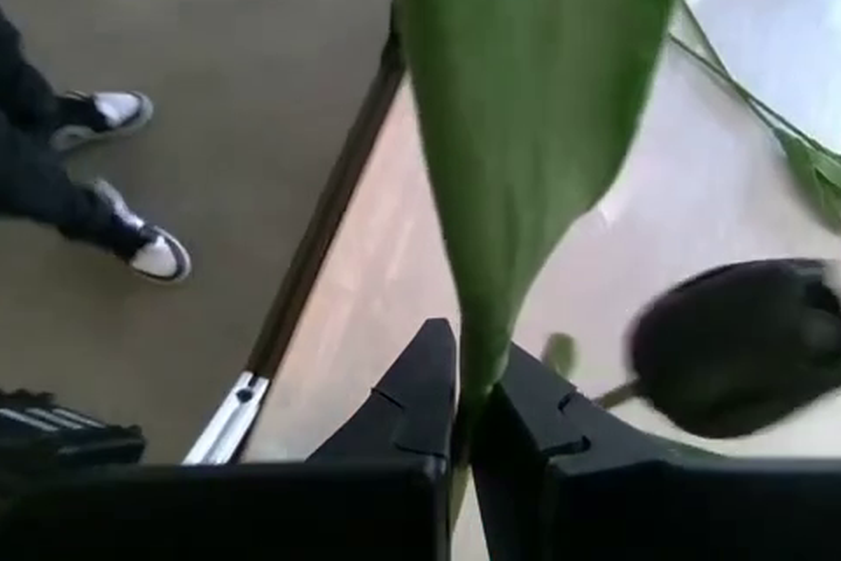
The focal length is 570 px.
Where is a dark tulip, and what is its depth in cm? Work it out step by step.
Pixel: (745, 343)
Edges: (645, 398), (837, 294)
Apparent size = √((837 − 645)² + (398 − 294)²) = 218 px
Real size ≈ 4.3 cm
Distance = focal length × real size ÷ apparent size = 570 × 4.3 ÷ 218 = 11.2 cm
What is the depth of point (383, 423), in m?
0.065
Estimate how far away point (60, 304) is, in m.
1.212
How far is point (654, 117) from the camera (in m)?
0.491
